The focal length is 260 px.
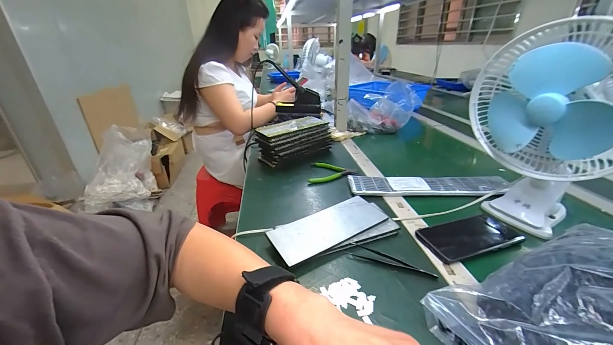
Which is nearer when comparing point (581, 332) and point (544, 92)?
point (581, 332)

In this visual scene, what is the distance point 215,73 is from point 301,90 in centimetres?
33.8

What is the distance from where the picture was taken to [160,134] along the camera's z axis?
212.0cm

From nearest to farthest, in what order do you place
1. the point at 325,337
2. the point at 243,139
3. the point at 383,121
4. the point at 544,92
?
the point at 325,337 < the point at 544,92 < the point at 383,121 < the point at 243,139

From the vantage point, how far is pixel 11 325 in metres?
0.165

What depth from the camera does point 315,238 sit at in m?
0.410

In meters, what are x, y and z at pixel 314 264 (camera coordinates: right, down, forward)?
(0.011, 0.136, 0.381)

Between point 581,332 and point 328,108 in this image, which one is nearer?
point 581,332

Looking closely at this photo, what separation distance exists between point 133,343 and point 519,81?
4.619 ft

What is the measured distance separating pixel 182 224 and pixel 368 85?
46.29 inches

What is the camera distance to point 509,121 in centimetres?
41.5

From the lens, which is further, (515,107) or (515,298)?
(515,107)

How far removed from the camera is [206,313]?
1.092 meters

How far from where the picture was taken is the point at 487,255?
399 millimetres

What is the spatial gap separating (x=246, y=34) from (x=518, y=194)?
3.284ft

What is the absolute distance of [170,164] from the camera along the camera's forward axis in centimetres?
190.8

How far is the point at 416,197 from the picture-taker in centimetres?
54.7

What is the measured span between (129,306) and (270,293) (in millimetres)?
141

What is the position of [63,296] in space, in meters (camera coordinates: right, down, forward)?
(-0.189, 0.096, 0.200)

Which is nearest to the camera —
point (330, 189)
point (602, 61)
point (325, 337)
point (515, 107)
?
point (325, 337)

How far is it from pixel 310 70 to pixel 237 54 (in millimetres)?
535

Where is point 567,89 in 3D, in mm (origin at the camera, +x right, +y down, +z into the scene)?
(352, -113, 349)

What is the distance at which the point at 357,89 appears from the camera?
3.905 feet
